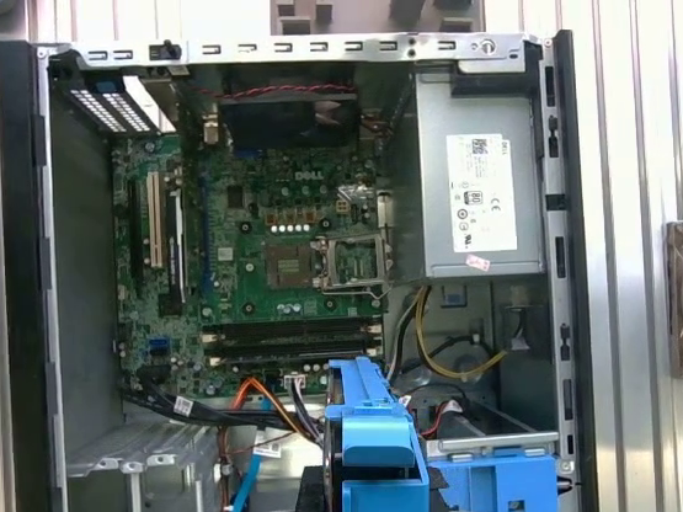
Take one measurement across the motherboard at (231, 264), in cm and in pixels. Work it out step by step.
Real size ≈ 24.8 cm
Edges: (116, 267), (388, 260)
Apparent size = √((388 - 116)² + (267 - 260)²) = 272 px
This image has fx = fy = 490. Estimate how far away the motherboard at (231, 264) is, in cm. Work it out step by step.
Distance from the camera = focal length × real size / apparent size = 490 × 24.8 / 272 = 44.7 cm
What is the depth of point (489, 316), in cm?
47.5
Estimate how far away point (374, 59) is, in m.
0.306
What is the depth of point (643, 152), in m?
0.494
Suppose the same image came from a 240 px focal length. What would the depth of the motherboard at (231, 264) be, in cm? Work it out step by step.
Distance from the camera = focal length × real size / apparent size = 240 × 24.8 / 272 = 21.9 cm
